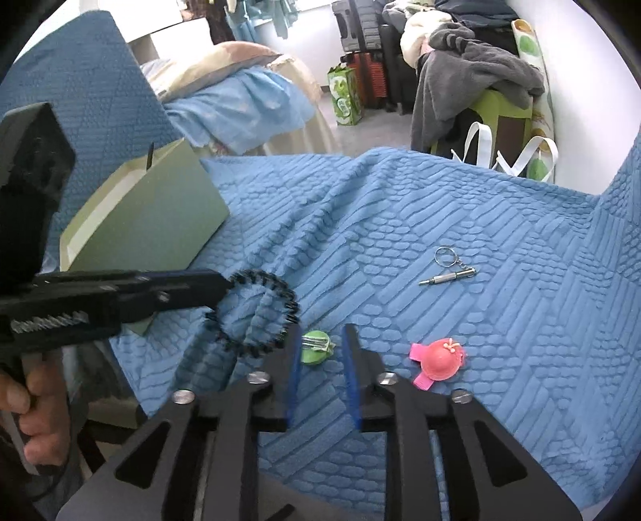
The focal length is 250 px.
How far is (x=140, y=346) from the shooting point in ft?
0.638

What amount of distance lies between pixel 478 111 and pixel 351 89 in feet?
3.174

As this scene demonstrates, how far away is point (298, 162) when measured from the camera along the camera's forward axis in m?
0.313

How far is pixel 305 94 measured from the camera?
2.137 feet

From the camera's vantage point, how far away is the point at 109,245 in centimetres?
15.3

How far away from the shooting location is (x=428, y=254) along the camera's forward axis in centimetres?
18.5

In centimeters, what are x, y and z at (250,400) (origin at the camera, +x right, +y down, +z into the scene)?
(-2.1, 4.2, 6.8)

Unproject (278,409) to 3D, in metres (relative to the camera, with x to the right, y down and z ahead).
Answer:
(-0.013, 0.046, 0.069)

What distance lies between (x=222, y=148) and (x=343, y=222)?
1.508 ft

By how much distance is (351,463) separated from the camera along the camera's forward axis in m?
0.112

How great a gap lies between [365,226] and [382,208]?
30 mm

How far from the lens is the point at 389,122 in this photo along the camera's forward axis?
47.71 inches

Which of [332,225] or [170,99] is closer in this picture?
[332,225]

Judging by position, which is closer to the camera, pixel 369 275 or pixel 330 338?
pixel 330 338

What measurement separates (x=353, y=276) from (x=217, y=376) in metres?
0.128

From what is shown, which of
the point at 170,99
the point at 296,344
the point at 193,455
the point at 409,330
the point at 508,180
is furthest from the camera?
the point at 170,99

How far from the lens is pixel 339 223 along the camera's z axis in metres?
0.215

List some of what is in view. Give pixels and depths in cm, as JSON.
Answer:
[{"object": "pale green box", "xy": [152, 216], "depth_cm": 18.6}, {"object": "blue quilted blanket", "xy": [460, 224], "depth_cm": 19.6}, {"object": "pink hat-shaped clip", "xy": [438, 360], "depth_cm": 12.2}, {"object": "green hair clip", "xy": [316, 346], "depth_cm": 14.8}]
